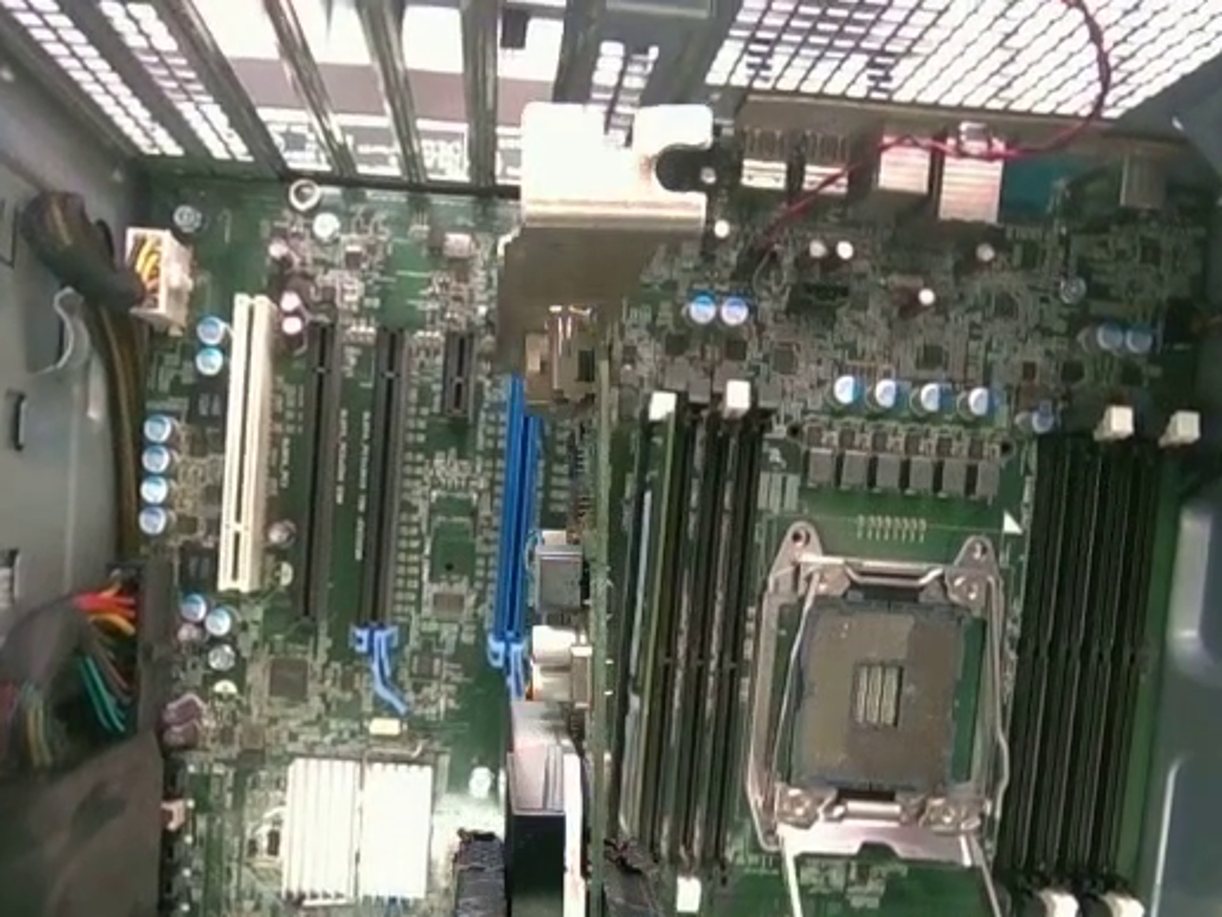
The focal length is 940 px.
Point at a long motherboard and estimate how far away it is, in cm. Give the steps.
Location: (851, 503)
Opposite edges: (151, 520), (1160, 612)
Apparent span = √((1160 − 151)² + (612 − 520)²) = 1013 px
Physical span ≈ 31.3 cm
Depth = focal length × physical span ÷ apparent span = 940 × 31.3 ÷ 1013 = 29.0 cm
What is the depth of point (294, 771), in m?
0.29
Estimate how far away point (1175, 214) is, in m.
0.28
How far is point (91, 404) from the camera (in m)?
0.27
